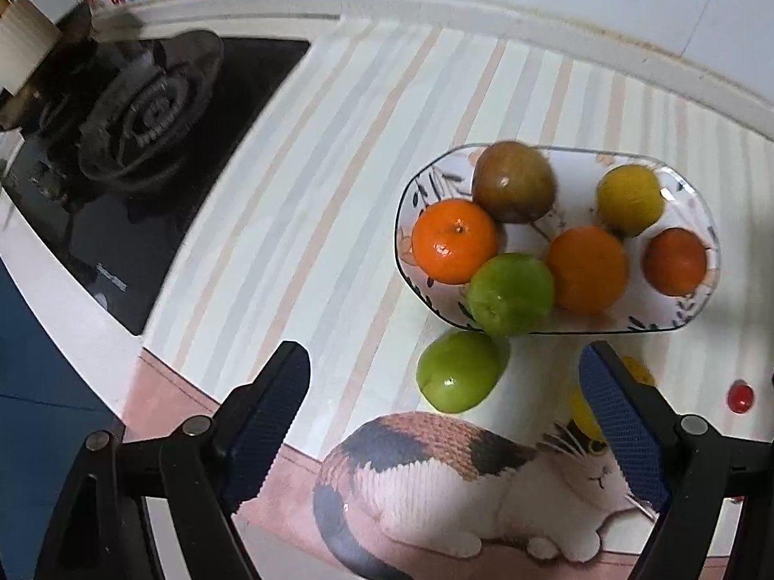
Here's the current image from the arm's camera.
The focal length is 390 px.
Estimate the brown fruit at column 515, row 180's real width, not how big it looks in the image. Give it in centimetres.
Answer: Around 6.1 cm.
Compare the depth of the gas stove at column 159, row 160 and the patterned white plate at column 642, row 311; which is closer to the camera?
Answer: The patterned white plate.
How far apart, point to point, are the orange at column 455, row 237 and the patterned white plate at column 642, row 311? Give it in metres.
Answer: Around 0.161 m.
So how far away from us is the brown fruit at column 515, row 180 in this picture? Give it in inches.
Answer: Around 10.5 in.
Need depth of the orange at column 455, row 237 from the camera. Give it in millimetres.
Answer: Around 263 mm.
